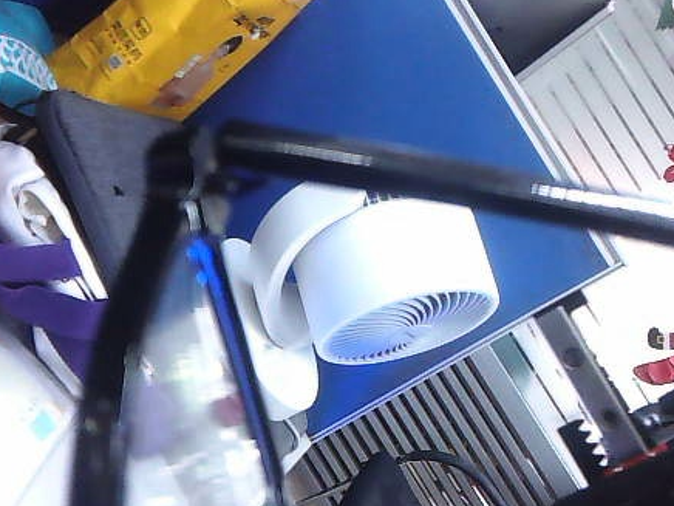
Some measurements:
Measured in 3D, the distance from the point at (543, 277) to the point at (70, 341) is 522 mm.
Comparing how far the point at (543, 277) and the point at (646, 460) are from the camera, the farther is the point at (543, 277).
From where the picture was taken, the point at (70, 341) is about 571 mm away.
